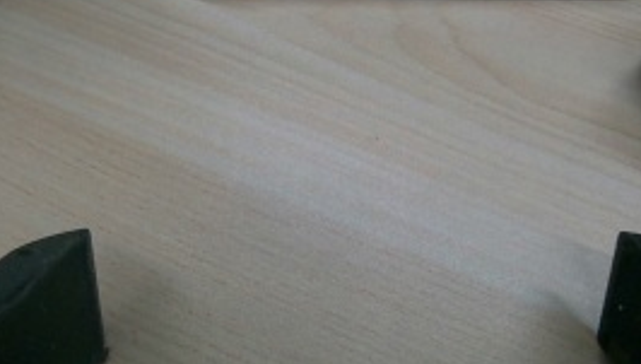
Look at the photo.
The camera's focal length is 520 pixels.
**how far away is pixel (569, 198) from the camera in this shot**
113 millimeters

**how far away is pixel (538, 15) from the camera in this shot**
142 millimeters

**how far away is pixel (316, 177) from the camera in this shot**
114 millimeters

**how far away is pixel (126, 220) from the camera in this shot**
108 millimeters

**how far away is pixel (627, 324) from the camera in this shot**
81 millimeters

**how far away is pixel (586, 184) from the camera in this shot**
116 millimeters

